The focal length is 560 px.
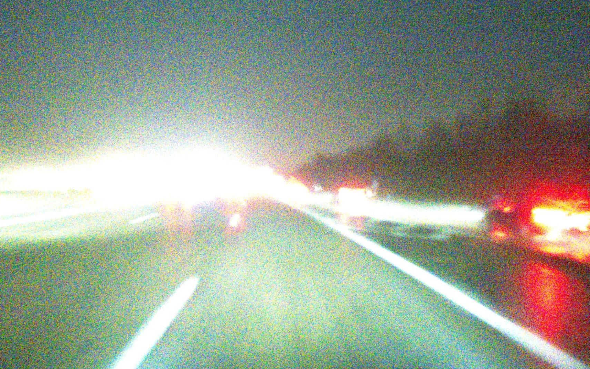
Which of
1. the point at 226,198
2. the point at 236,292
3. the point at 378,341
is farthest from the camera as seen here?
the point at 226,198

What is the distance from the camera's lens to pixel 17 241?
13929mm

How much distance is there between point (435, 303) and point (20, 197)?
68.4 feet

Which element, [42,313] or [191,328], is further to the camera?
[42,313]

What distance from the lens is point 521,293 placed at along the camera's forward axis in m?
7.92

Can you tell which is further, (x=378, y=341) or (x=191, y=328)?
(x=191, y=328)

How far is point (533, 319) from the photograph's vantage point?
6389mm

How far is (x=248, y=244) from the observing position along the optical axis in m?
13.7

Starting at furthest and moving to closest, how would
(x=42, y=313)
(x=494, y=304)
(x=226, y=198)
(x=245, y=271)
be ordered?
(x=226, y=198) > (x=245, y=271) > (x=494, y=304) > (x=42, y=313)

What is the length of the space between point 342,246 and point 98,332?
8734 millimetres

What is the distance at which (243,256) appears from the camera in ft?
37.6

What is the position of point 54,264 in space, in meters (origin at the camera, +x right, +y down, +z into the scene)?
(-4.44, 1.42, 10.26)

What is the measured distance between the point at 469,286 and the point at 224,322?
389 cm

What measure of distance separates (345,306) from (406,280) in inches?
92.9

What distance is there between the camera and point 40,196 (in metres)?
25.4

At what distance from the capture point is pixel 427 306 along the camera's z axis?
279 inches

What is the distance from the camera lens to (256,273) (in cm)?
959

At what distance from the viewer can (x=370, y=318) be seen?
6409 mm

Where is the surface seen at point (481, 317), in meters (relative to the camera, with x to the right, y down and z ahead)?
(2.20, 1.49, 6.58)

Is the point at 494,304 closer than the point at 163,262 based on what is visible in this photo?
Yes

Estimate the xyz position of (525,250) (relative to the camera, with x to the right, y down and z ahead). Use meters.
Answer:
(5.77, 1.56, 13.94)

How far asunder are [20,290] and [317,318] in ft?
14.5

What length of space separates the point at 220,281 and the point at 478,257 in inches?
235
